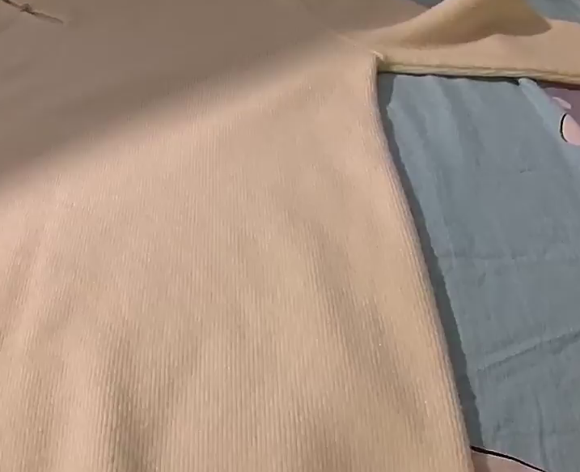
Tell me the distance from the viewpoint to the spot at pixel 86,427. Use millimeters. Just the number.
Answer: 220
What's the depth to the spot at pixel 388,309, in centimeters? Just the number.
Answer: 25.9
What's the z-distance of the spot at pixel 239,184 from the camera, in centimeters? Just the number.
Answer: 31.5
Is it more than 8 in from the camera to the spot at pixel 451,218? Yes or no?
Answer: yes
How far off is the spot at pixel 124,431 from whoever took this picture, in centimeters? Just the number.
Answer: 21.9
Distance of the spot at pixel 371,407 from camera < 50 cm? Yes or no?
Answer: yes
